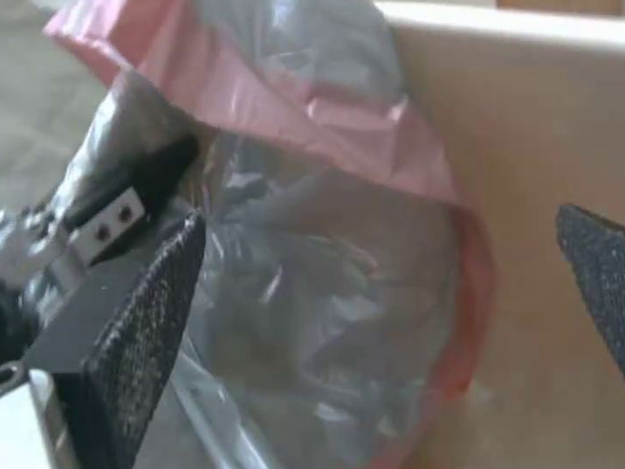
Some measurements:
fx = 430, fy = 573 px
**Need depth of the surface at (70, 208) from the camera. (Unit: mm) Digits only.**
158

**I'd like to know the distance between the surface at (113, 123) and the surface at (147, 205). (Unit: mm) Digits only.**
26

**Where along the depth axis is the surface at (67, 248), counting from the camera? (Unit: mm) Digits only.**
153

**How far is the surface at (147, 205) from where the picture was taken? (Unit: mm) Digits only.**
173

